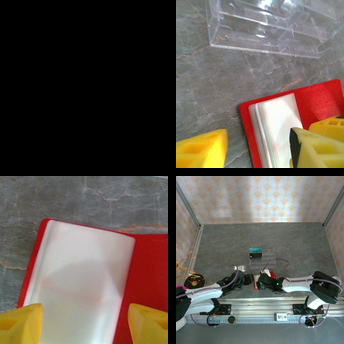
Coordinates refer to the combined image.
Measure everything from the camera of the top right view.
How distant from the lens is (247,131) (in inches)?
5.61

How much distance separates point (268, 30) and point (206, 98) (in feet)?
0.43

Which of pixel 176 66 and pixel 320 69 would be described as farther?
pixel 320 69

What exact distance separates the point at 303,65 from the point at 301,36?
53 millimetres

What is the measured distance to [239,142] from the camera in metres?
0.14

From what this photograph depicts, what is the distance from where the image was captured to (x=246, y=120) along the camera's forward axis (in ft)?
0.47

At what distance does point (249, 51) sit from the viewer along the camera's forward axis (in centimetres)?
17.3

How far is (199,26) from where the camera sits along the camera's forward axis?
0.14 metres

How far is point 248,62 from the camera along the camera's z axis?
168 millimetres

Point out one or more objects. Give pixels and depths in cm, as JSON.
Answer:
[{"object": "red card holder", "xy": [317, 101], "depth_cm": 20.6}, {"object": "counter", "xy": [188, 80], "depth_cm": 12.5}]

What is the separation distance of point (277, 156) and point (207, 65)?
11.9 centimetres

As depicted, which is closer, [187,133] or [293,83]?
[187,133]

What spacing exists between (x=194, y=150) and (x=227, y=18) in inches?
5.79

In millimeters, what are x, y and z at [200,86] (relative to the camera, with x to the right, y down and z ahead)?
(-57, 3, 131)

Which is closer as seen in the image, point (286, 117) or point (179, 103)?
point (179, 103)

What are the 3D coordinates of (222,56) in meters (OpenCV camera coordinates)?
(-0.041, -0.030, 0.150)

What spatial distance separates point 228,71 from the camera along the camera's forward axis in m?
0.15

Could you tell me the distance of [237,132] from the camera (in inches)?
5.56
